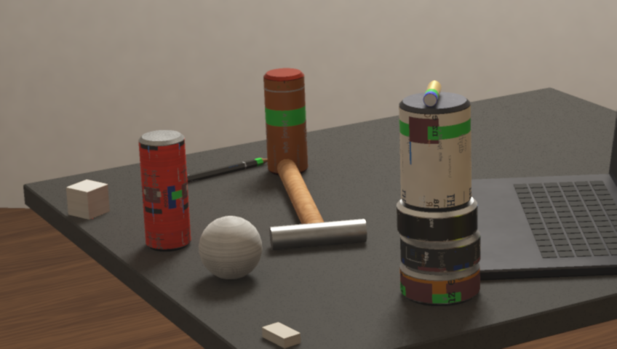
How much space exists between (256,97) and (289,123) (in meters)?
2.63

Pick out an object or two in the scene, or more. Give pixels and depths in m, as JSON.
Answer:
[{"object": "can", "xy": [164, 190], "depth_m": 2.026}]

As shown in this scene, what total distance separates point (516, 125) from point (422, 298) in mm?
689

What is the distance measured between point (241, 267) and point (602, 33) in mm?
2920

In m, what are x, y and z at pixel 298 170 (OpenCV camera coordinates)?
(-0.013, -0.005, 2.309)

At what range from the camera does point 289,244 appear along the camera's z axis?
6.676 ft

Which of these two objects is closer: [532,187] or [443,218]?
[443,218]

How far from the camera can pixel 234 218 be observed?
1.94 meters

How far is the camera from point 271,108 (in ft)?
7.50

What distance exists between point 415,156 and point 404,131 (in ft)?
0.09

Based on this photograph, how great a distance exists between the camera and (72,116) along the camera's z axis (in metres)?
5.02

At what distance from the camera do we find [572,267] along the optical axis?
1.92 m

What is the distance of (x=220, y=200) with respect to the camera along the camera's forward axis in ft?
7.30

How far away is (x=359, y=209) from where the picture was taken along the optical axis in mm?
2170

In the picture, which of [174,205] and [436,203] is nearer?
[436,203]

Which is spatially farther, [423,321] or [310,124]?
[310,124]

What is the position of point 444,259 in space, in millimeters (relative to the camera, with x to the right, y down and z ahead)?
(141, 88, 1840)

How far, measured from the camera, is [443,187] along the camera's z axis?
1.82 meters
